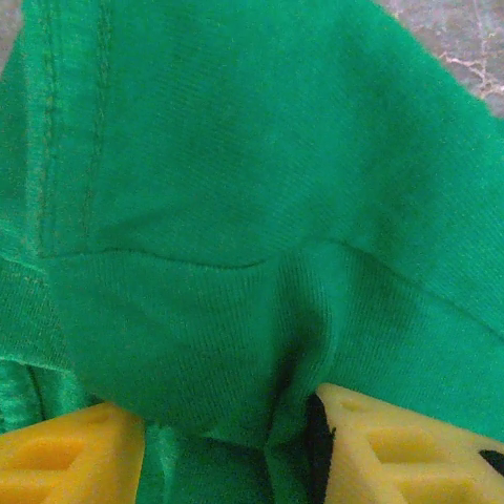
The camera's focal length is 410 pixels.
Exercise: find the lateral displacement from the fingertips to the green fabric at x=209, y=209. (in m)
0.003 m left
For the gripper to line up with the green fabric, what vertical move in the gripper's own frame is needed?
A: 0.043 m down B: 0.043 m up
B
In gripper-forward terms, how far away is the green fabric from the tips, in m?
0.011 m
